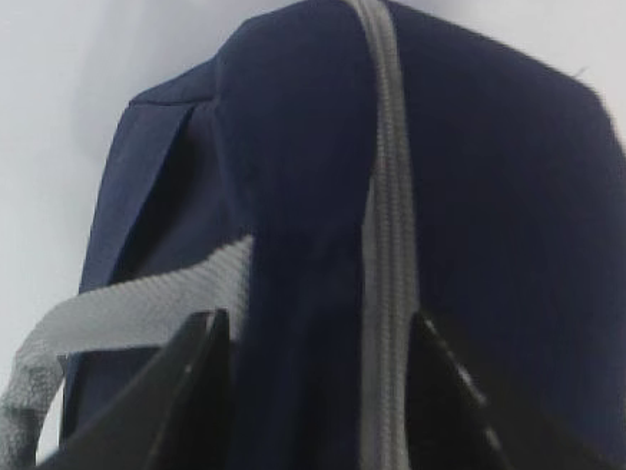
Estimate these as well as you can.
**Question:** So how far away from us is the point at (0, 363) in this picture? [mm] Format: JSON
**Answer:** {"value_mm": 317}

**Question:** Checking: how far is the point at (22, 131) from my camera right now? [mm] Format: JSON
**Answer:** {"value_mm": 315}

**Question:** How far is the point at (590, 25) from me, looking through this camera? [mm] Format: JSON
**Answer:** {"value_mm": 358}

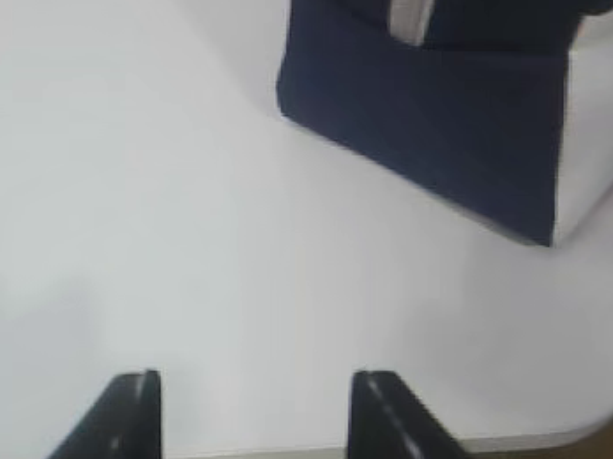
**Question:** So how far away from us is the bag located at (453, 92) in this picture? [mm] Format: JSON
**Answer:** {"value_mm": 284}

**Question:** Checking: how far is the point at (410, 270) from my camera right now? [mm] Format: JSON
**Answer:** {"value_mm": 328}

**Question:** How far is the point at (428, 357) from me, looking through this camera? [mm] Format: JSON
**Answer:** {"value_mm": 309}

